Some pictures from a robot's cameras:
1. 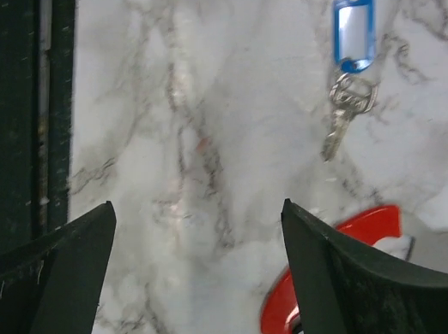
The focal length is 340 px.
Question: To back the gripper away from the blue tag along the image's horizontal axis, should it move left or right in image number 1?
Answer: left

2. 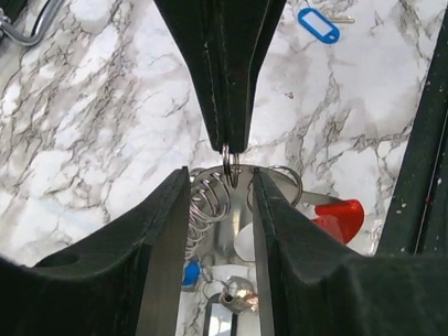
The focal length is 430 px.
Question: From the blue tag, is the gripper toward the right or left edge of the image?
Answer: left

